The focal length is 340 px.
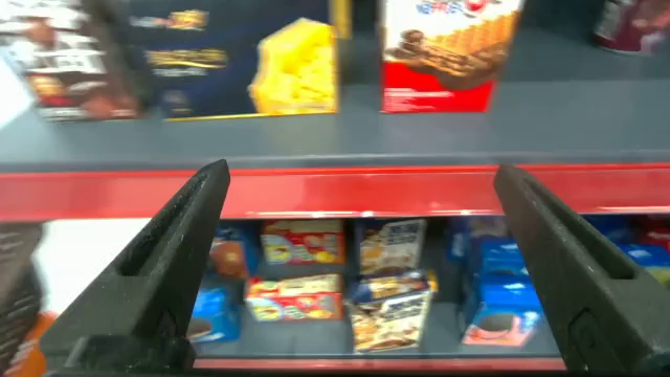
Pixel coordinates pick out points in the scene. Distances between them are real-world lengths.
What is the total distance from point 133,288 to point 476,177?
21.9 centimetres

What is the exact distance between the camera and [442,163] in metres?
0.245

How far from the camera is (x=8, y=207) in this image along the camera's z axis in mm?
255

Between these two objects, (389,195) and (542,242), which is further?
(389,195)

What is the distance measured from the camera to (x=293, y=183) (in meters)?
0.242

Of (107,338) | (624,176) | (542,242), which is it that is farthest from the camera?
(624,176)

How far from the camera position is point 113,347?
2.47 inches

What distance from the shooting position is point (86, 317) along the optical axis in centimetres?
6.9

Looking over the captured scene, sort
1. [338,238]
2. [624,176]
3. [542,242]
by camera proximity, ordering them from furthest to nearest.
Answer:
[338,238] → [624,176] → [542,242]

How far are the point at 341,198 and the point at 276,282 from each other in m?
0.359

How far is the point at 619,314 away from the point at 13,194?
350mm

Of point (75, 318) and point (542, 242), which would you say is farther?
point (542, 242)

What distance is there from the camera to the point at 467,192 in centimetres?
24.3

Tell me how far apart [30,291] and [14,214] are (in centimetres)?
6.1

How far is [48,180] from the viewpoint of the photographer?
0.804 feet

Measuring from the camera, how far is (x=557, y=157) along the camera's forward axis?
24.3 centimetres

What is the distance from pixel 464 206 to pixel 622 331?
181mm

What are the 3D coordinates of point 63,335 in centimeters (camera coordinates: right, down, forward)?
(-5.3, 2.8, 6.5)

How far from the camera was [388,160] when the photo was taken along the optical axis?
9.66 inches

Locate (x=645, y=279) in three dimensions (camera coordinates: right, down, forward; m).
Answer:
(0.071, 0.020, 0.078)

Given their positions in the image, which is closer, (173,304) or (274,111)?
(173,304)

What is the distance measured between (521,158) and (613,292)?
19.1 cm

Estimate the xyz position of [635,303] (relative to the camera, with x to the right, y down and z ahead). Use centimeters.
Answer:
(6.4, 2.4, 7.2)
